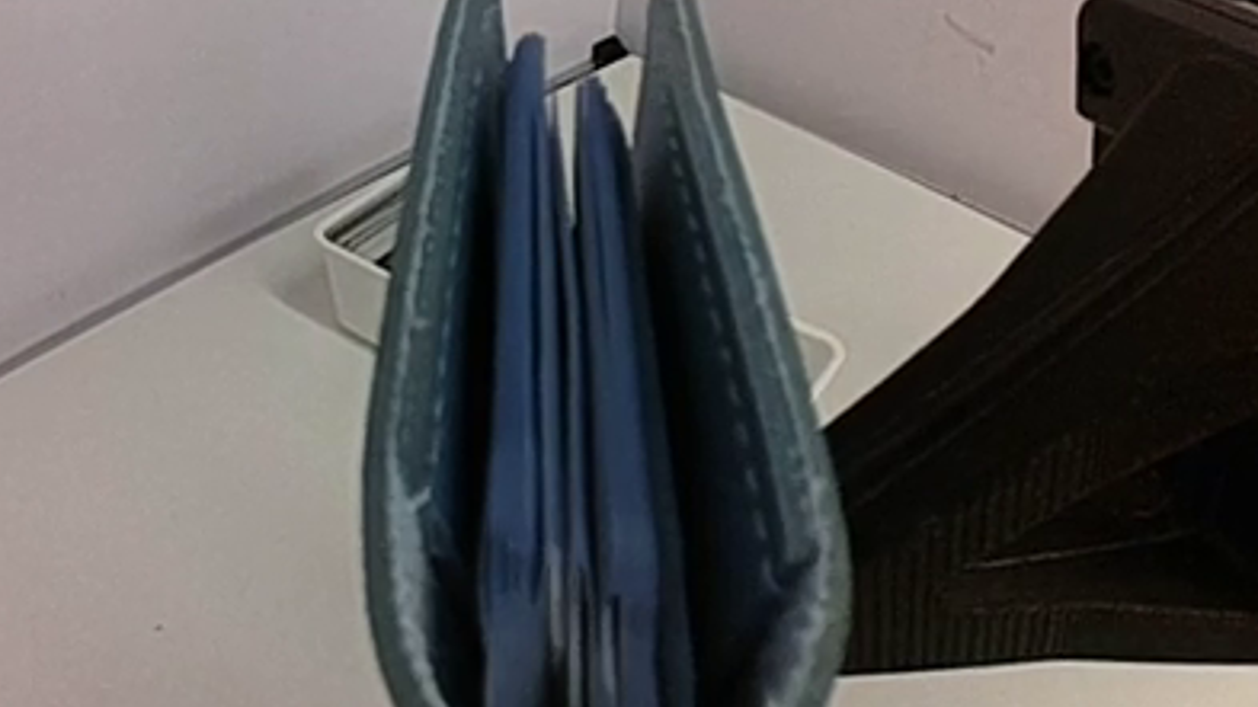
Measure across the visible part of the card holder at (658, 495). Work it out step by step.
Real size ≈ 2.5 cm
Opposite edges: (366, 495), (833, 495)
Apparent size = 833 − 366 = 467 px
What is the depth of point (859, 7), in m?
0.795
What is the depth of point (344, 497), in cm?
50.1
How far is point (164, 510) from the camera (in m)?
0.481
